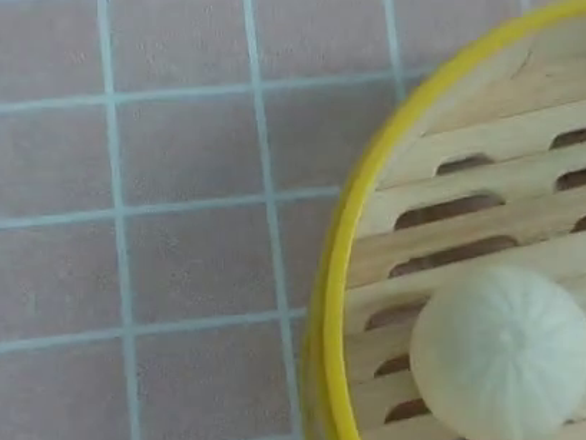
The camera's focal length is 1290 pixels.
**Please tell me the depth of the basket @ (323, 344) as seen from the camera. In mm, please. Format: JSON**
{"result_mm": 342}

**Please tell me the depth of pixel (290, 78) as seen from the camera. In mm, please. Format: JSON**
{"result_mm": 432}

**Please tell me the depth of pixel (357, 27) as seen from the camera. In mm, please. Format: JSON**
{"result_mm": 439}

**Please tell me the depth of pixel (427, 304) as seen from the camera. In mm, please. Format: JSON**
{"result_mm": 359}

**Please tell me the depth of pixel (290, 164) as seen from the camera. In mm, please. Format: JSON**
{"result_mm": 424}

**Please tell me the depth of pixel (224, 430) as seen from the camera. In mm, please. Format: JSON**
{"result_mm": 398}

